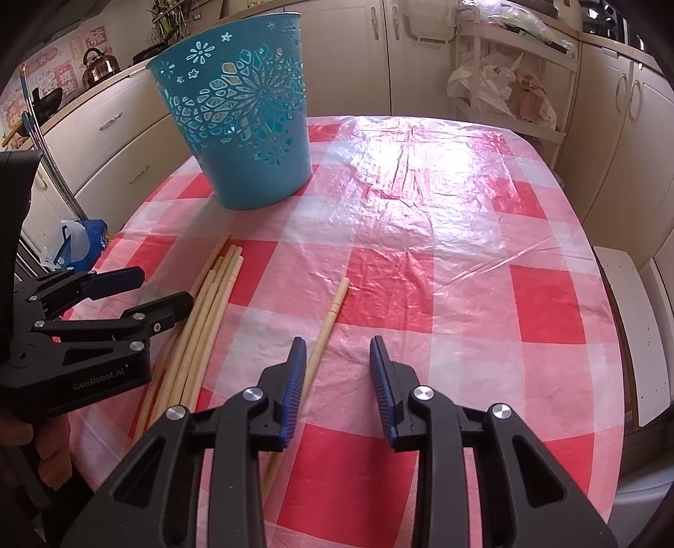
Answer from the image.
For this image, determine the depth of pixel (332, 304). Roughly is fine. Approximately 15 cm.
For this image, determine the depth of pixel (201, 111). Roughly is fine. Approximately 13 cm.
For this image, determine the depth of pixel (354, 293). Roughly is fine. Approximately 15 cm.
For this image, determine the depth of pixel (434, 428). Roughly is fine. Approximately 6 cm.
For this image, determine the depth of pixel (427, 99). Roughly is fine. Approximately 76 cm.
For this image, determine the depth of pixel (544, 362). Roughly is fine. Approximately 11 cm.
